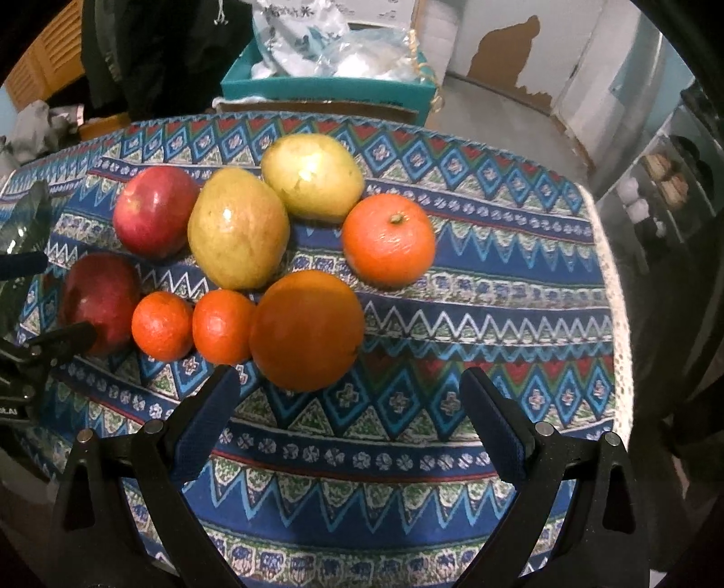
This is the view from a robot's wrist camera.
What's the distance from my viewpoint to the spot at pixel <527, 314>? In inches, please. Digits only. 7.5
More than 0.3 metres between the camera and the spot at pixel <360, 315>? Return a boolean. False
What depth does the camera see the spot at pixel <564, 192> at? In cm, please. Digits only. 21.8
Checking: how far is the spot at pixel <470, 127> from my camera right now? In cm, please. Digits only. 89.9
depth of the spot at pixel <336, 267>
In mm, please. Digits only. 204
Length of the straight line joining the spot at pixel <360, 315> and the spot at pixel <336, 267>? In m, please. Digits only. 0.070
